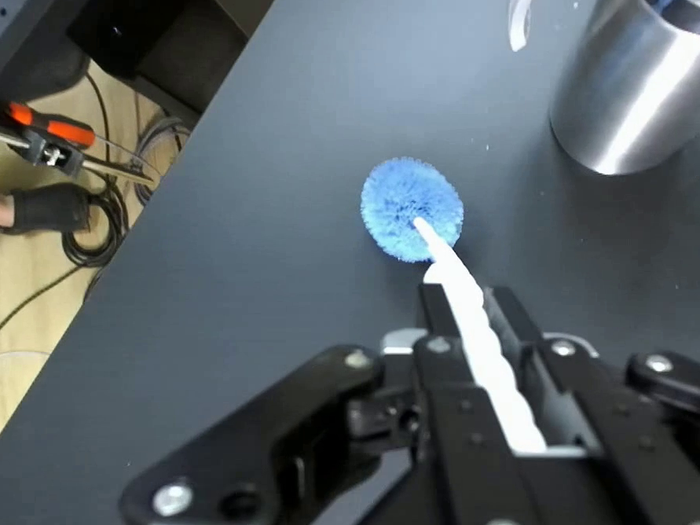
I want to know how far the spot at (159, 287) is from the spot at (379, 343).
A) 18.8 cm
B) 71.2 cm
C) 36.6 cm
D) 9.7 cm
Answer: A
Camera distance of the spot at (159, 287)?
A) 12.1 cm
B) 24.1 cm
C) 48.0 cm
Answer: C
Tell which is farther away: the spot at (379, 343) or the spot at (612, 456).
A) the spot at (612, 456)
B) the spot at (379, 343)
Answer: B
